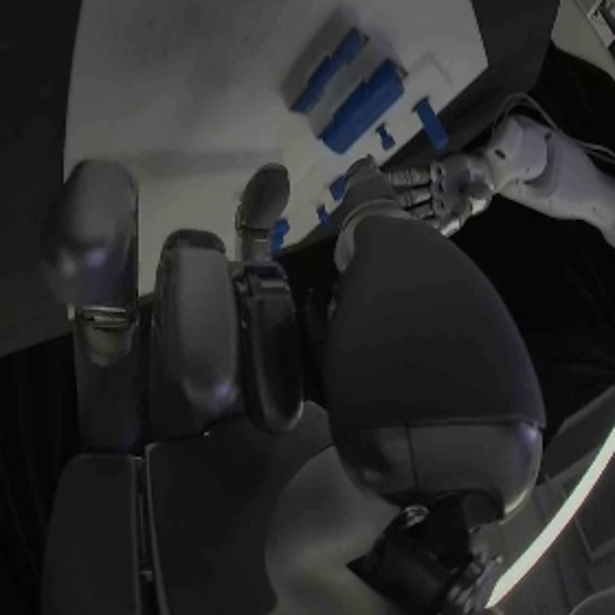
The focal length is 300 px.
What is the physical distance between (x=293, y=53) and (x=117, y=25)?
92 millimetres

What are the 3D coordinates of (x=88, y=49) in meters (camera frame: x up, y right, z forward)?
(0.071, -0.081, 0.071)

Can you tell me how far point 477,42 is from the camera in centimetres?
21.8

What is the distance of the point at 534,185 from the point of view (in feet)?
1.29

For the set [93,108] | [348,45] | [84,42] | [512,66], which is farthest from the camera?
[512,66]

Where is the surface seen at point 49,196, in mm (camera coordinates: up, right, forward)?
(42, -143, 121)

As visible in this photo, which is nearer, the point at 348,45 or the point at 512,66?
the point at 348,45

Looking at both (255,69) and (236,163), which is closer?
(255,69)

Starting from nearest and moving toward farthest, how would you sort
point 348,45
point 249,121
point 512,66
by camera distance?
point 348,45
point 249,121
point 512,66

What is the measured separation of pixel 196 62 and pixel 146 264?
0.625ft

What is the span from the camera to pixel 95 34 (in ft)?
0.22

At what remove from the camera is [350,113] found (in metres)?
0.17

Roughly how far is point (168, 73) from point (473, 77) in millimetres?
366

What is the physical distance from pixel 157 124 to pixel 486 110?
61.3 cm

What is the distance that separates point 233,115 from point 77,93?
0.09 m

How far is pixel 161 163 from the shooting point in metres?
0.15

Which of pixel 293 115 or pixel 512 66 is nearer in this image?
pixel 293 115

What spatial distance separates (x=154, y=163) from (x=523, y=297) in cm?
117.9

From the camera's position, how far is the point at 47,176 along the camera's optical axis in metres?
0.11

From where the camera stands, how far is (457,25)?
0.582 ft

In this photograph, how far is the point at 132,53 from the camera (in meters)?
0.08

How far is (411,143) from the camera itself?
0.41 metres

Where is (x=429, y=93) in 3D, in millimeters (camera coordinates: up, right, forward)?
(173, 131, 258)
